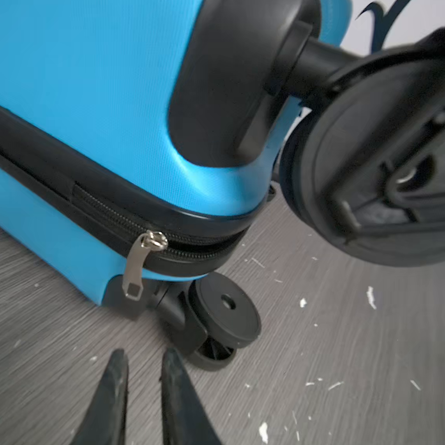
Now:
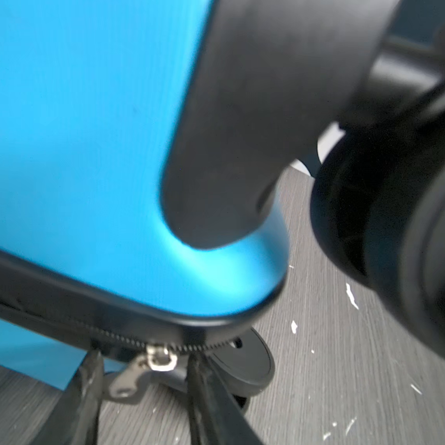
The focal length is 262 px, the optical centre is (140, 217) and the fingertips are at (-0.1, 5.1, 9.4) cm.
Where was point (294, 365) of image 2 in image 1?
[294, 328]
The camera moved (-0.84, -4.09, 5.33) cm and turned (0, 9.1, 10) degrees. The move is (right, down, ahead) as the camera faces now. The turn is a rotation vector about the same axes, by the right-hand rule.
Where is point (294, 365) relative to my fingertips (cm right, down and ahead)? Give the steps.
In image 1: (294, 328)
Lens distortion: small
Without the rotation = (294, 328) rotated by (0, -9.1, -10) degrees = (258, 296)
Shift in y = 296 - 365 = -69 px
Pixels from centre = 296 - 217 = 79 px
Depth = (focal length * move down - pixels from centre * move ahead) / shift = (262 * (-4.09) - 79 * 5.33) / (-69) = (-1071.58 - 421.07) / (-69) = -1492.65 / (-69) = 21.6 cm
Right of the camera ≈ 12.6 cm
Down from the camera ≈ 11.4 cm
From the fingertips = (right, down, depth) - fingertips = (12.6, 11.4, 21.6) - (-0.1, 5.1, 9.4) = (12.7, 6.3, 12.2) cm
Between the fingers? no
